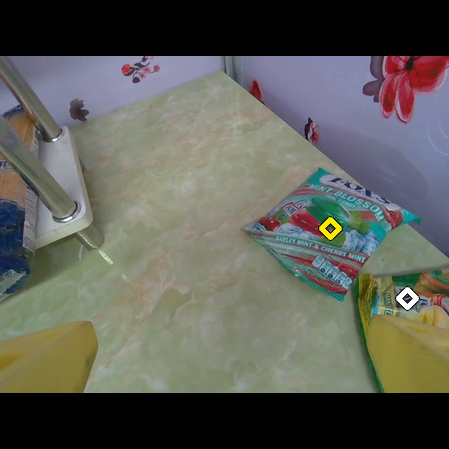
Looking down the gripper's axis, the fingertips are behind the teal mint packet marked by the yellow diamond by 18 centimetres.
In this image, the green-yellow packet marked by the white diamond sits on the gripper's right.
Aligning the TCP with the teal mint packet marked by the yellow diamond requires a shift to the right.
